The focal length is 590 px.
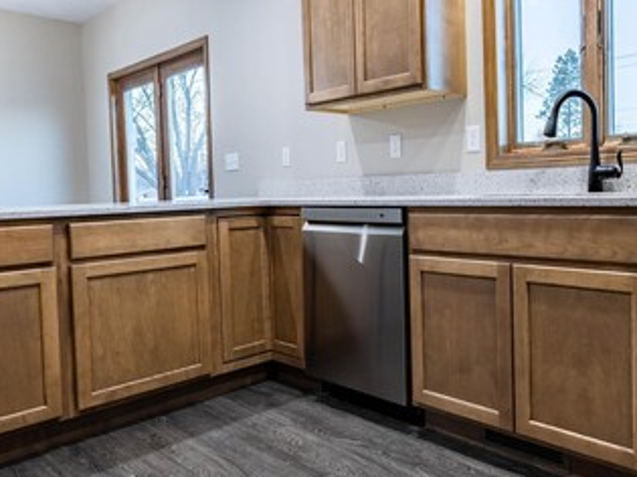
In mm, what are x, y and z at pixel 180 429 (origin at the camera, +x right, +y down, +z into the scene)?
(-534, 764, 2493)

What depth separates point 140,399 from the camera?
104 inches

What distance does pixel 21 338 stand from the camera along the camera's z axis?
226 cm

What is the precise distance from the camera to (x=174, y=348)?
8.69 ft

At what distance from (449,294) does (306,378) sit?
108 cm

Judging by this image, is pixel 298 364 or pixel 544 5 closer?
pixel 544 5

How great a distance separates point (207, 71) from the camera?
14.0 feet

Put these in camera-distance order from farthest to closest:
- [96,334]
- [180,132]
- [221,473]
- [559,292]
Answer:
[180,132], [96,334], [221,473], [559,292]

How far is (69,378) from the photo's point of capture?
7.84 feet

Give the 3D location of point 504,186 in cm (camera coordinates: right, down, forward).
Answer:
(79, -22, 240)

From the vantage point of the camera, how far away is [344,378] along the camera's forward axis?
8.26 feet

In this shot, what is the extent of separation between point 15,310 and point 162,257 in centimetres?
57

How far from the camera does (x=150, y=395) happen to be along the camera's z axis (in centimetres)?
266

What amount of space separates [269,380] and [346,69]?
1.58m

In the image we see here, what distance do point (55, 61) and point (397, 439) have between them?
5.32m

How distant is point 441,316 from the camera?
208cm

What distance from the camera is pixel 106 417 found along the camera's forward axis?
8.37ft

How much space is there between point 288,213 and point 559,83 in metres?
1.35

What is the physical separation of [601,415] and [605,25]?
142 centimetres

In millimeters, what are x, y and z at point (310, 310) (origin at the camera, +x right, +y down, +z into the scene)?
(-22, 319, 2678)

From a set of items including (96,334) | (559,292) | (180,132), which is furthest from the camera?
(180,132)
